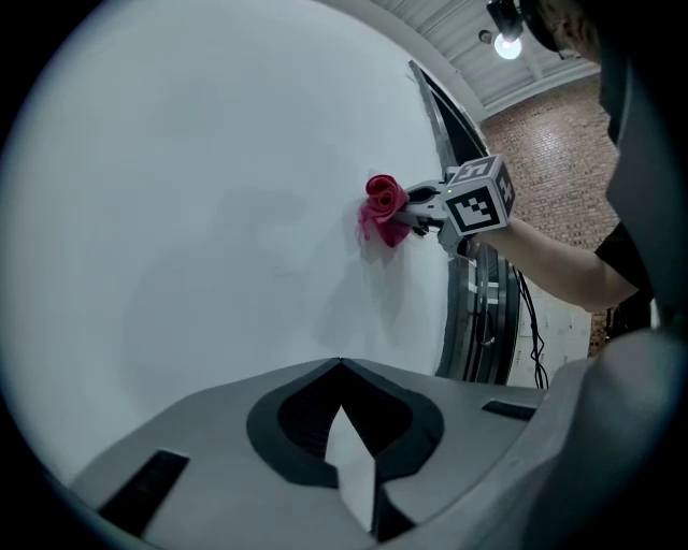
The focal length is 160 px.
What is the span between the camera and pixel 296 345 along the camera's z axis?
20.1 cm

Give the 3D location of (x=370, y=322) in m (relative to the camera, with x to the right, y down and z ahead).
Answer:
(0.045, 0.086, 0.262)

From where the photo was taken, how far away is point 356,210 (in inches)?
10.67

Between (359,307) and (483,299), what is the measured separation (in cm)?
121.3

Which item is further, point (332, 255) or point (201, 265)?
point (332, 255)

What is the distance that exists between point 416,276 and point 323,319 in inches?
8.82

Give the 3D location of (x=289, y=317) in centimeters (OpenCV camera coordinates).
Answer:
(-7.0, 6.0, 20.2)

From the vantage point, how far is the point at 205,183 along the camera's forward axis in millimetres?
160

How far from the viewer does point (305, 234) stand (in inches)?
8.80

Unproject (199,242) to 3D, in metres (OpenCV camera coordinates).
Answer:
(-0.172, -0.035, 0.156)

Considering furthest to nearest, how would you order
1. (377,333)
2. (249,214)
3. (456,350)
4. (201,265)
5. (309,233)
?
(456,350) > (377,333) > (309,233) > (249,214) > (201,265)

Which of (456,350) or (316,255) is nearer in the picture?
(316,255)

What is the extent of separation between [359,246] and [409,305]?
16.0 centimetres

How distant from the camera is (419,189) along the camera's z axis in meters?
0.245

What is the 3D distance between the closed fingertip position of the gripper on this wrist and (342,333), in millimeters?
132

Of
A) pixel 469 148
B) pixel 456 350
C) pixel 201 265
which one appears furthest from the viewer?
pixel 469 148

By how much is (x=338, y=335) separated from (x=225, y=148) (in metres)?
0.324

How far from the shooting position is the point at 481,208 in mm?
139

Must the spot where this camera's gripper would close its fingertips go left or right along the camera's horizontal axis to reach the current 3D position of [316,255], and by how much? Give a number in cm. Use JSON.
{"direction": "left", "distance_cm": 4.6}

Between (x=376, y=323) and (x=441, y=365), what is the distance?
0.872 ft

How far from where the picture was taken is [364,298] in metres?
0.262

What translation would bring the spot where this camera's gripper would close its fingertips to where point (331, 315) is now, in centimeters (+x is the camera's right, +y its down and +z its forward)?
(-2.5, 1.0, 12.1)

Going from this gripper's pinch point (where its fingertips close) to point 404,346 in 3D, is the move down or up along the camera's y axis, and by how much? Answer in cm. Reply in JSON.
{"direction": "down", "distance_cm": 9.7}

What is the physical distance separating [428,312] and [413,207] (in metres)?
0.240

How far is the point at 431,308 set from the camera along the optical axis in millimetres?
352

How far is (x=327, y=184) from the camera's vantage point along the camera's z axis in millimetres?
248

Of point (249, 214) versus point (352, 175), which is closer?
point (249, 214)
